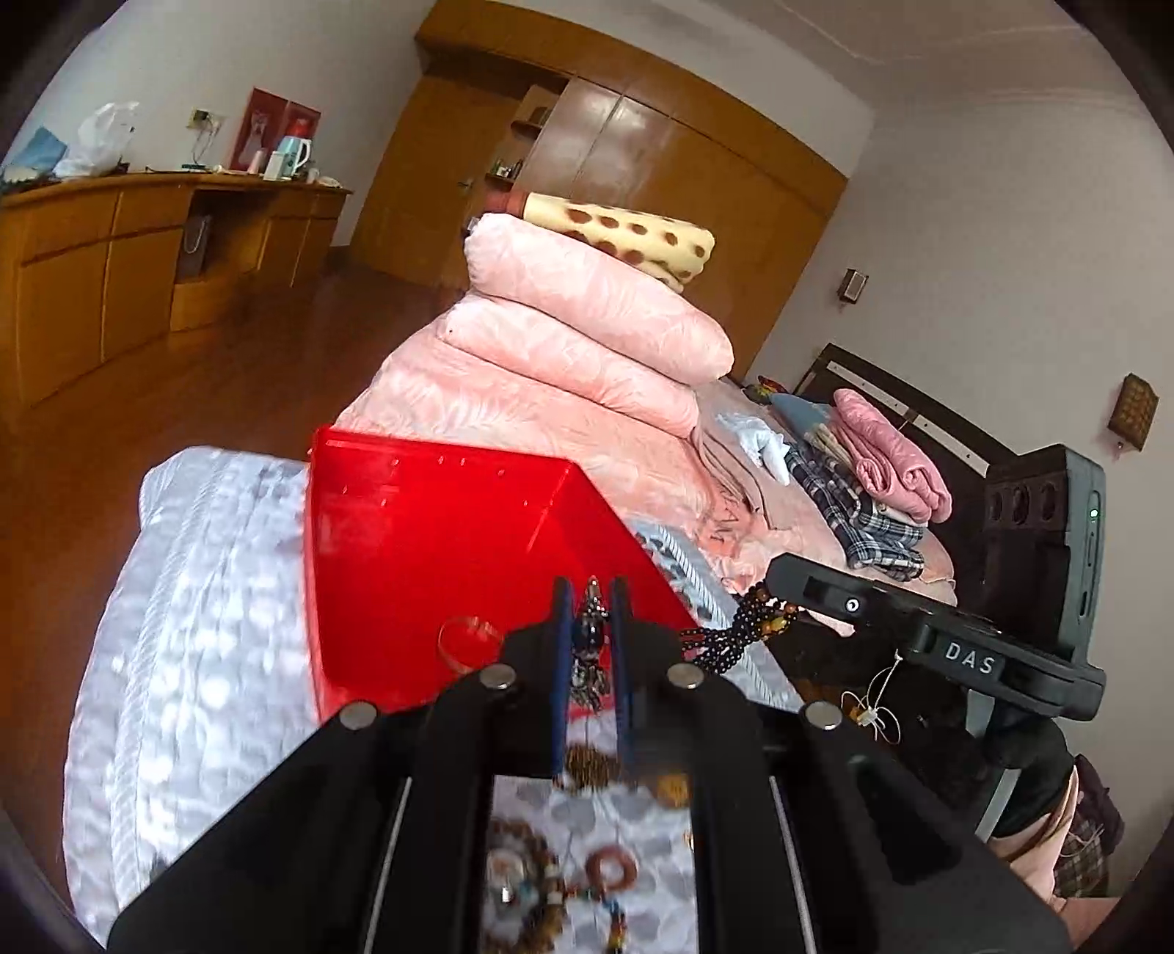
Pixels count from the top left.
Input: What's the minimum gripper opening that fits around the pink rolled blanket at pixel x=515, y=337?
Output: 0.130 meters
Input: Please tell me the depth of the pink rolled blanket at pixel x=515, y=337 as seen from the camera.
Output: 0.904 meters
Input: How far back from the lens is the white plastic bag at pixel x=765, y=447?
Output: 1.192 meters
